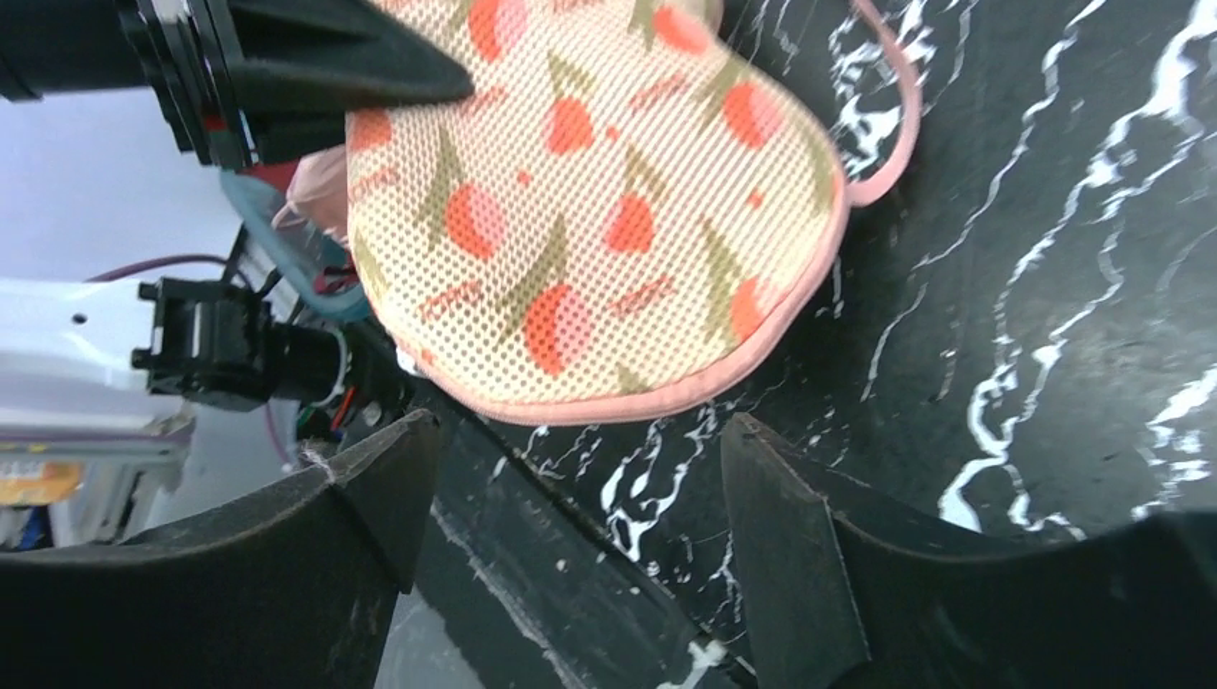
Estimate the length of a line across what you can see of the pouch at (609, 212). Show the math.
Actual size ≈ 16.5 cm
Opposite edges: (349, 212), (847, 212)
Apparent size = 847 - 349 = 498 px
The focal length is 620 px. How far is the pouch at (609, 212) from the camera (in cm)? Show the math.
Distance from the camera = focal length * actual size / apparent size = 620 * 16.5 / 498 = 20.5 cm
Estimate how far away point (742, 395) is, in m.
0.300
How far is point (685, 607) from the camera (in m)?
0.301
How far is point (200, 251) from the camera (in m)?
0.690
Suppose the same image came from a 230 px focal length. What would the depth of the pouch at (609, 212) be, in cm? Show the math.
Distance from the camera = focal length * actual size / apparent size = 230 * 16.5 / 498 = 7.6 cm
